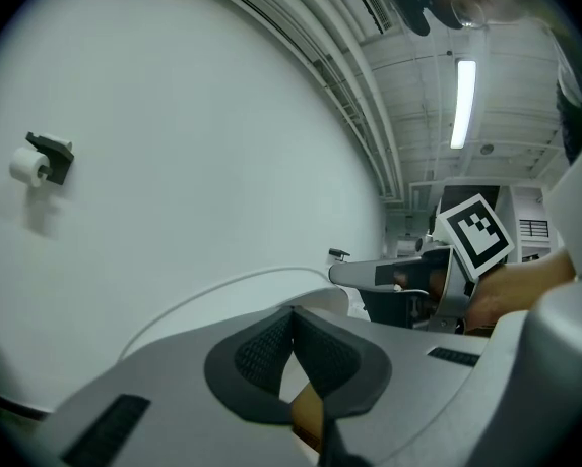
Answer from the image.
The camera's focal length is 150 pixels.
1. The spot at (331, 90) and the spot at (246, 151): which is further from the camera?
spot at (331, 90)
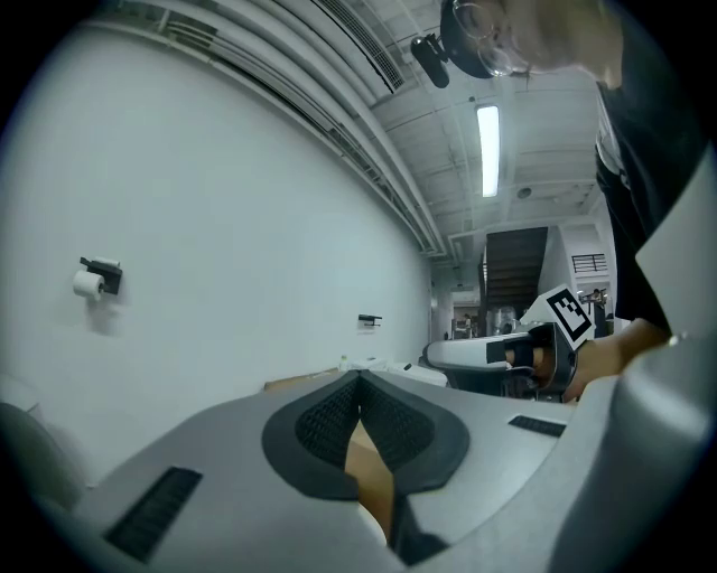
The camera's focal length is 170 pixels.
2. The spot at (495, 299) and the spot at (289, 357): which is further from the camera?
spot at (495, 299)
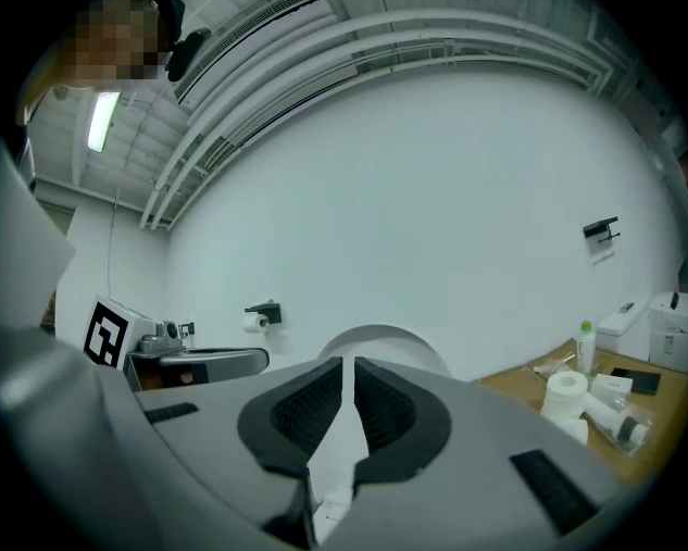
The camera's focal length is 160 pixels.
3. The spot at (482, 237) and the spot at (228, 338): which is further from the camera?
spot at (228, 338)
